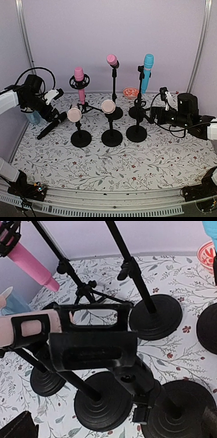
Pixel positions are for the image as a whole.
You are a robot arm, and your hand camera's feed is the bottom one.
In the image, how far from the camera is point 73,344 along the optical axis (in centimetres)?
9.7

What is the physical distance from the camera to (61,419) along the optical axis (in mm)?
357

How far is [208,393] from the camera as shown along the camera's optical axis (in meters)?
0.253

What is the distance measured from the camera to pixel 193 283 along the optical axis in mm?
411

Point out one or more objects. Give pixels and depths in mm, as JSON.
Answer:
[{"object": "empty black clip", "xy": [92, 349], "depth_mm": 100}, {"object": "hot pink microphone", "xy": [16, 246], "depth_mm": 301}]

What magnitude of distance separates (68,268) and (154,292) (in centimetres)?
20.3

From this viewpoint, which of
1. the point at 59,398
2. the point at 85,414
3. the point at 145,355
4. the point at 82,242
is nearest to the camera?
the point at 85,414

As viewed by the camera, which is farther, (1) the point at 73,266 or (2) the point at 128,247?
(1) the point at 73,266

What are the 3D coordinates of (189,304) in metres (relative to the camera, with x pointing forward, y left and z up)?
(0.382, -0.165, 0.050)

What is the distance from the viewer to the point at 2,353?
0.330m

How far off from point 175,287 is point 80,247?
0.486 meters

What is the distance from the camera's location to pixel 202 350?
1.017ft

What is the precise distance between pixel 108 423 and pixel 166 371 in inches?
5.01

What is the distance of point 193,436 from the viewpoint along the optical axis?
226mm

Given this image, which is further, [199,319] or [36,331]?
[199,319]

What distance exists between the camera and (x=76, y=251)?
31.53 inches

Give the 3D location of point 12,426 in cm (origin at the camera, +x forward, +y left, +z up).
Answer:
(7.8, 4.5, -4.5)

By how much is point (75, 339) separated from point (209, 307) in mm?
315
